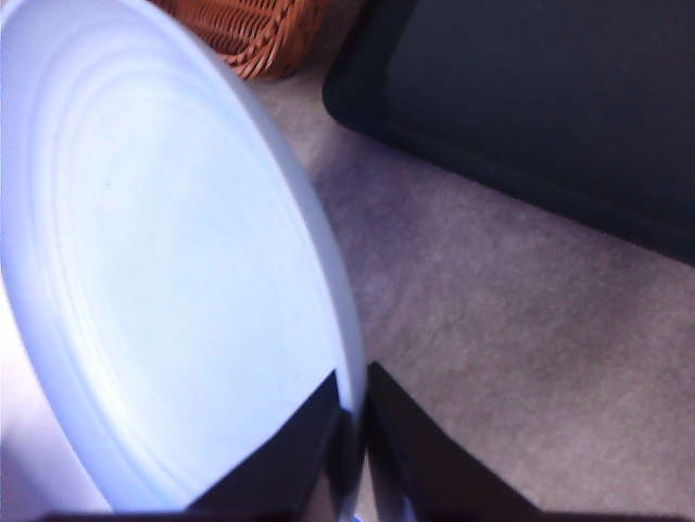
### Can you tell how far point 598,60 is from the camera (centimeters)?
25.7 centimetres

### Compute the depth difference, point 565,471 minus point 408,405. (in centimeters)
13.5 centimetres

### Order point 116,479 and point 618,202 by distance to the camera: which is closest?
Point 116,479

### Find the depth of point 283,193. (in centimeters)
8.2 centimetres

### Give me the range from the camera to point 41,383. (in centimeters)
20.0 centimetres

